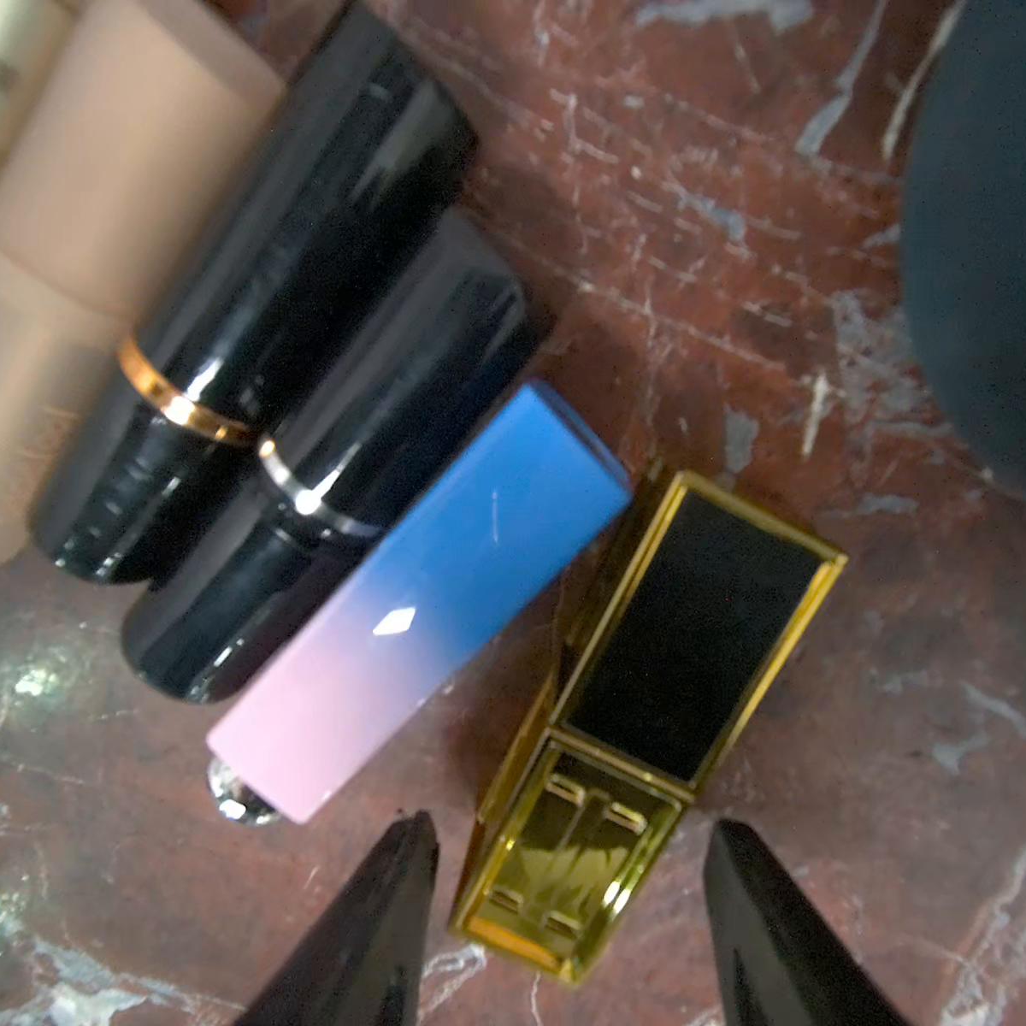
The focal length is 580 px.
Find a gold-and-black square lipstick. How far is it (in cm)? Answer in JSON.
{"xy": [687, 622], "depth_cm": 7.3}
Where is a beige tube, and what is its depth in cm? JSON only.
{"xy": [58, 294], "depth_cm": 7.2}
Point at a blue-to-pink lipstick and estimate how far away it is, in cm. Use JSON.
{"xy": [421, 595], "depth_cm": 7.7}
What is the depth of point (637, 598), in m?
0.073
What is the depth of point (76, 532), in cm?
8.0
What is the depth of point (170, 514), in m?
0.080
